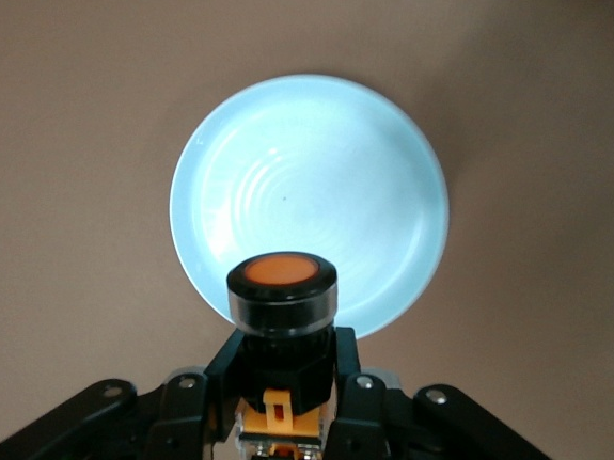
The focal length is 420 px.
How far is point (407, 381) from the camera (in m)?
0.314
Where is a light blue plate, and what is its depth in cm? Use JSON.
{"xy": [305, 163], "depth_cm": 27.6}
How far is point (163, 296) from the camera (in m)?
0.308
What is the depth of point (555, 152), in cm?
27.5
